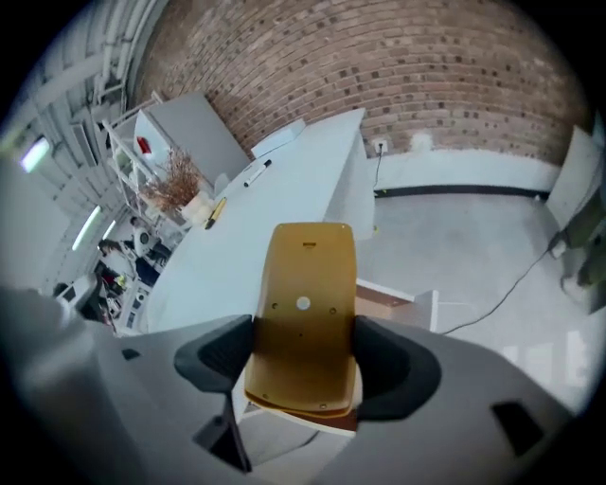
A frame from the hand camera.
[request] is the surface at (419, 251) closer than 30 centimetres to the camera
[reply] no
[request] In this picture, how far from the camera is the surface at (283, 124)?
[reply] The surface at (283, 124) appears at a camera distance of 92.2 centimetres.
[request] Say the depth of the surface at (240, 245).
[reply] Relative to the camera, the surface at (240, 245) sits at a depth of 22.3 centimetres.
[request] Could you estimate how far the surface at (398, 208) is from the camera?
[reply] The surface at (398, 208) has a depth from the camera of 101.6 centimetres.
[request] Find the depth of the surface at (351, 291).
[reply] The image puts the surface at (351, 291) at a depth of 8.6 centimetres.
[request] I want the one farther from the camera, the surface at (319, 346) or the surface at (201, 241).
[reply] Between the surface at (319, 346) and the surface at (201, 241), the one lying at greater depth is the surface at (201, 241).
